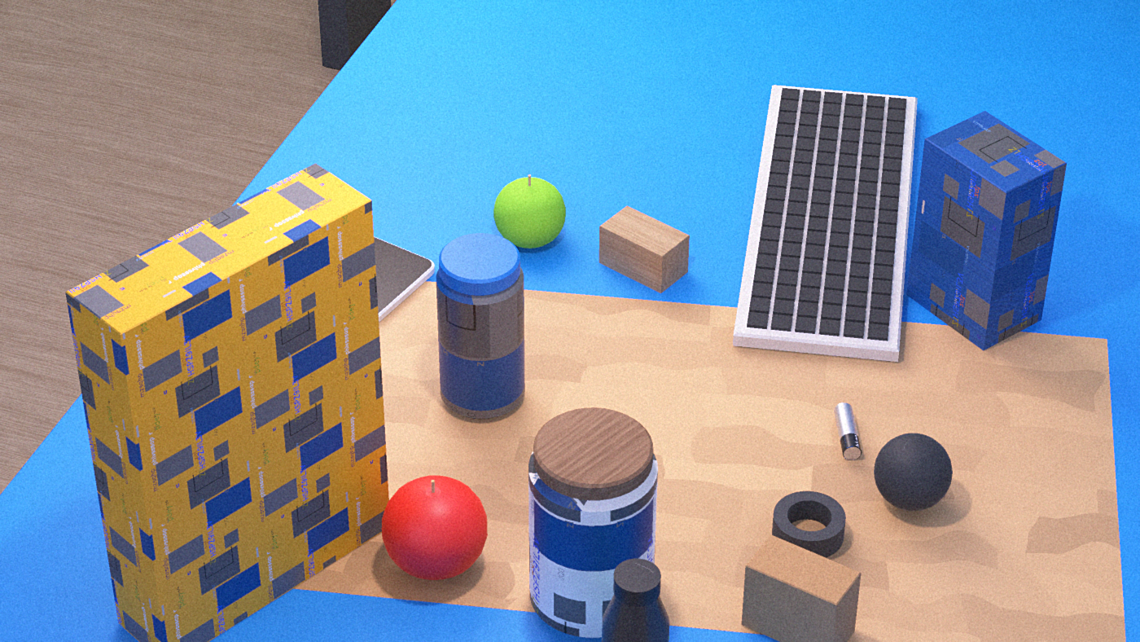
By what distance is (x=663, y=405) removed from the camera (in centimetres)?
188.3

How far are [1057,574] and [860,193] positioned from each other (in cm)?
44.8

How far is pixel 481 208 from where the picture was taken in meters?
2.079

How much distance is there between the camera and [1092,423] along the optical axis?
1869mm

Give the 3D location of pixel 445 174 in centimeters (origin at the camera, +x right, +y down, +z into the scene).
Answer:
(-10.7, -12.6, 211.7)

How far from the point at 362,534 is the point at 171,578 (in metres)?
0.175

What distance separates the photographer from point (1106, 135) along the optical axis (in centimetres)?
216.7

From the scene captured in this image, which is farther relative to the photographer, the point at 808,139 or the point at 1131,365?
the point at 808,139

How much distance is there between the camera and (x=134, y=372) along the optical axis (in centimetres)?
150.9

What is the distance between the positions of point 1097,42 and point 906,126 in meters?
0.253

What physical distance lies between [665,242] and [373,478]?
0.371 metres

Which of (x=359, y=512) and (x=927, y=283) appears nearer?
(x=359, y=512)

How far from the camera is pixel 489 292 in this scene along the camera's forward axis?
178.9 cm

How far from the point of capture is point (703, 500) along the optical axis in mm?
1801

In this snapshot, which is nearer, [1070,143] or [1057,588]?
[1057,588]

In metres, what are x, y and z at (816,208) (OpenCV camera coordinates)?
(0.206, -0.094, 2.053)

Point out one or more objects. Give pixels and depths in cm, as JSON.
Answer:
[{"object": "ball", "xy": [913, 472], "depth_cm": 175.6}, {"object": "keyboard", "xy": [829, 226], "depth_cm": 203.9}]

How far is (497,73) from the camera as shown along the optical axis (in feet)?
7.349
